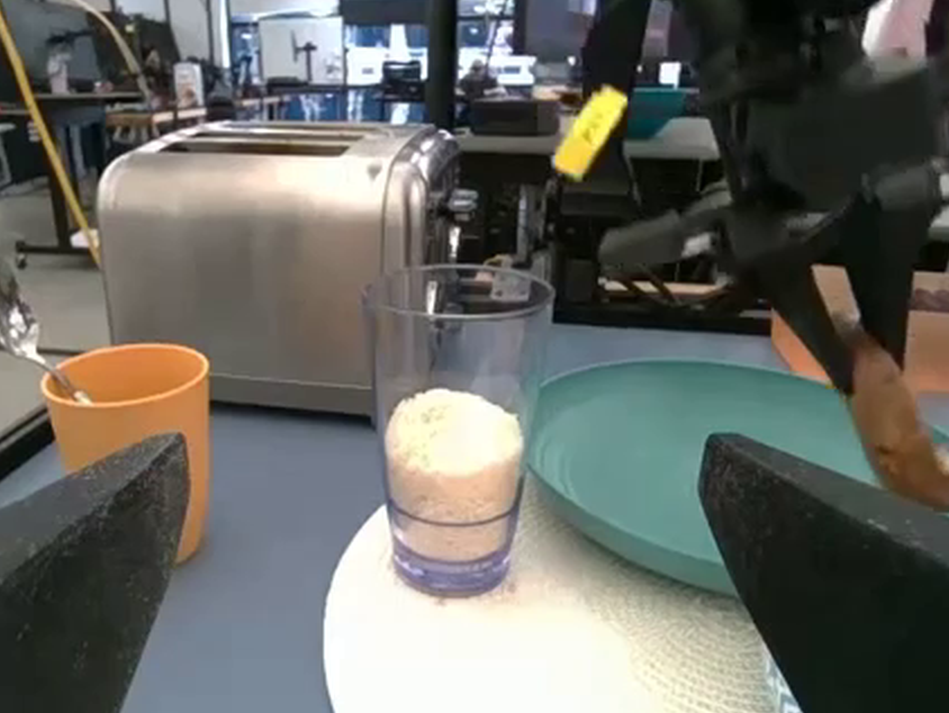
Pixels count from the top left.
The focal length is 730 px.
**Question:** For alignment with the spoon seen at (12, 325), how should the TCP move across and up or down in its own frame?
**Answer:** left 19.0 cm, then down 5.2 cm

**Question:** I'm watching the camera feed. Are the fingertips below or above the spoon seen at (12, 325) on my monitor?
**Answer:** below

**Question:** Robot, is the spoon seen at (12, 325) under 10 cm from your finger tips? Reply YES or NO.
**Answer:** NO

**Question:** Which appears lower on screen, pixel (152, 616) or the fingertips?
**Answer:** pixel (152, 616)

